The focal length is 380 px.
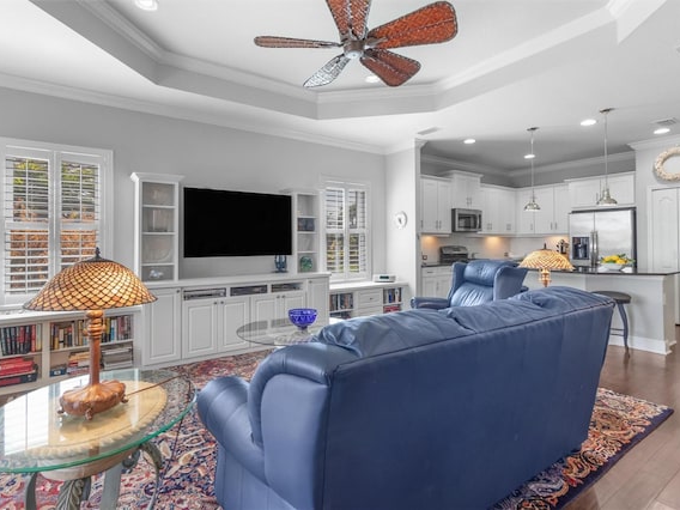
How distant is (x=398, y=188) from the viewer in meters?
6.05

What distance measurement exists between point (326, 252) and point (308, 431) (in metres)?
4.62

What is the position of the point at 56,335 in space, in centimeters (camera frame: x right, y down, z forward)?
(-258, 74, 339)

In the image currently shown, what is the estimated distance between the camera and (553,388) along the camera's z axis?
6.09 feet

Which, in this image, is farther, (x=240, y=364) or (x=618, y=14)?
(x=240, y=364)

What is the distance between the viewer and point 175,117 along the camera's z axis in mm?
4356

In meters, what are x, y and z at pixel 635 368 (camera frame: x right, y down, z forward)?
(2.99, 1.15, 3.90)

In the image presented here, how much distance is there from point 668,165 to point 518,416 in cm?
622

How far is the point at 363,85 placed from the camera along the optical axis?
4.47 m

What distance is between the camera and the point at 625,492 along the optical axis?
1972 mm

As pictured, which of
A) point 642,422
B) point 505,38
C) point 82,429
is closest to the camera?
point 82,429

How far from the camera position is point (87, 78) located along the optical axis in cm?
352

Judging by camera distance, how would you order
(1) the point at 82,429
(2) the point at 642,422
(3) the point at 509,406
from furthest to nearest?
(2) the point at 642,422 > (3) the point at 509,406 > (1) the point at 82,429

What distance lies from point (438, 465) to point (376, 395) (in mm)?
498

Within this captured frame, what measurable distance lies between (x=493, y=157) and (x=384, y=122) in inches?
123

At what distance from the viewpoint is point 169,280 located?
411 cm

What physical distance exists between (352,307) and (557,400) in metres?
3.60

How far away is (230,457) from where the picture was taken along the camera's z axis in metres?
1.65

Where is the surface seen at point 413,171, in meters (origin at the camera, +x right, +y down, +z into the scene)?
(1.11, -1.26, 5.77)

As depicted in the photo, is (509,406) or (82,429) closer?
(82,429)

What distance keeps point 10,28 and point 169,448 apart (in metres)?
3.21

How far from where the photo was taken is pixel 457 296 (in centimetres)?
429

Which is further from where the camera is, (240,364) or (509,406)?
(240,364)
